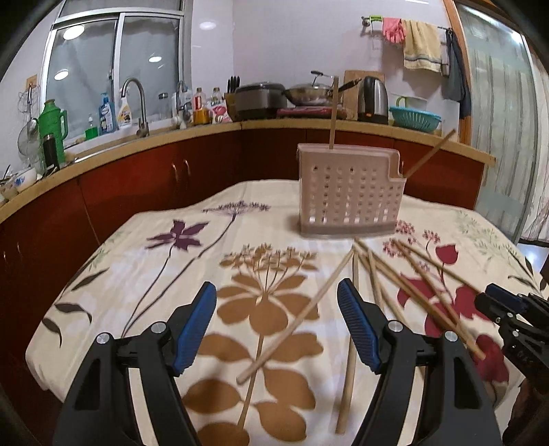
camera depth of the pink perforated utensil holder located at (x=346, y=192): 31 centimeters
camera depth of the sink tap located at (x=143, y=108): 85 centimeters
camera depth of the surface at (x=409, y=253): 30 centimeters
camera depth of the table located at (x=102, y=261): 30 centimeters
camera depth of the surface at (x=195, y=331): 8 centimeters
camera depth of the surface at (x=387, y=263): 28 centimeters
